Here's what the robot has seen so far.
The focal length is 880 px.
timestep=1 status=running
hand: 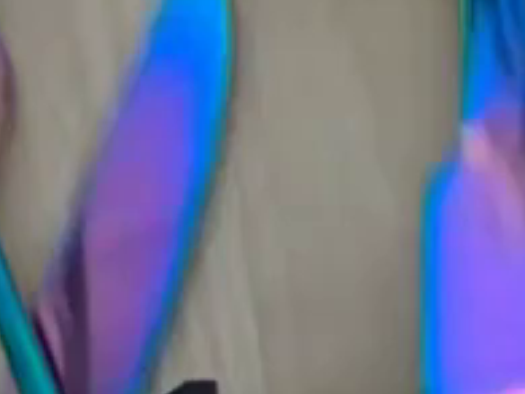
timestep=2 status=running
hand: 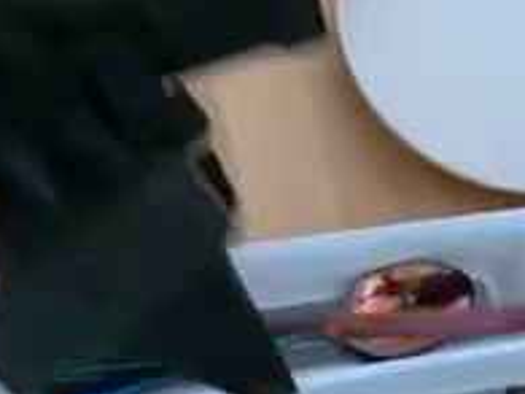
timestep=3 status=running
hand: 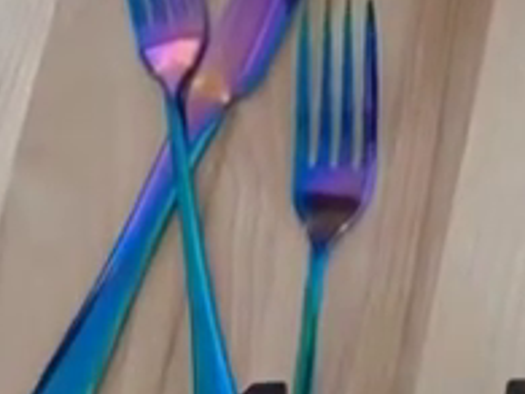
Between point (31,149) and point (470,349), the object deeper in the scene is point (31,149).
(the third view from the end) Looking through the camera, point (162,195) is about 14.0 centimetres away.
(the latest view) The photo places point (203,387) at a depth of 25.1 centimetres.
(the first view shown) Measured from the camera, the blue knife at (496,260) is 12.2 centimetres away.
